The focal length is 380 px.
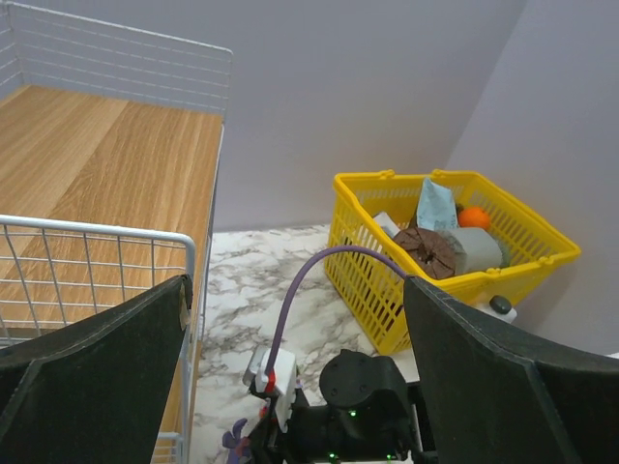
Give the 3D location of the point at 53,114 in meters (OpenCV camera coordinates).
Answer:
(-0.227, -0.107, 0.329)

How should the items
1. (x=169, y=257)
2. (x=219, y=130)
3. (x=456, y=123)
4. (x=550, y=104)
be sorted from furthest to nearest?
(x=456, y=123) → (x=550, y=104) → (x=219, y=130) → (x=169, y=257)

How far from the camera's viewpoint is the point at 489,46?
892 mm

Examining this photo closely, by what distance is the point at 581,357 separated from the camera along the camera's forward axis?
0.231 feet

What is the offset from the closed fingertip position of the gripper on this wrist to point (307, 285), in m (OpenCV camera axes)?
(-0.005, 0.090, 0.691)

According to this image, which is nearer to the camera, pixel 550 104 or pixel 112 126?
pixel 112 126

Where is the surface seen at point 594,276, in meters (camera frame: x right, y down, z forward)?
(0.594, 0.085, 0.789)

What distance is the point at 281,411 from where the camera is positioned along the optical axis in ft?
1.267

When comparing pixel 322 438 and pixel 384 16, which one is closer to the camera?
pixel 322 438

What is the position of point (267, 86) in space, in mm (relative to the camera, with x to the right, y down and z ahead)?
(-88, -295, 742)

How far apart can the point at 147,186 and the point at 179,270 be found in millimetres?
95

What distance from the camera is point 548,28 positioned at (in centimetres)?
82.0

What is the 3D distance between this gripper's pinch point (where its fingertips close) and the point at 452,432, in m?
0.074

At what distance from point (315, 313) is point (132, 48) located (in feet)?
1.872

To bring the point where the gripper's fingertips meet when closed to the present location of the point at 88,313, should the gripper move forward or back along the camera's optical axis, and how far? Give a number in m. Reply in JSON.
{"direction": "forward", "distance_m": 0.036}

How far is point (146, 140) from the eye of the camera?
0.332 meters

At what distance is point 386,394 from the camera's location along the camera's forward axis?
13.08 inches

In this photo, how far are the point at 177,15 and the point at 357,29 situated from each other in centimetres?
33.8

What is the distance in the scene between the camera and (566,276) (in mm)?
842

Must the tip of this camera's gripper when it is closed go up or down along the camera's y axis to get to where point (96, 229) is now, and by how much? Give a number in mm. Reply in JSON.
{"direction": "up", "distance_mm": 21}

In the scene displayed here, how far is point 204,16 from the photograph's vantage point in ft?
2.050

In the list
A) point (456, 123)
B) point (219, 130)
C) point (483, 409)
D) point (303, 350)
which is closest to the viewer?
point (483, 409)

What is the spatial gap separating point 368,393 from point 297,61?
63.1cm

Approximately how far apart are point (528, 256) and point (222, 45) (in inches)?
30.74

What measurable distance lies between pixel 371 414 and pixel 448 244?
1.410ft

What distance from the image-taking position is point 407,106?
0.911 metres

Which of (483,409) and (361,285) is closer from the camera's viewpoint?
(483,409)
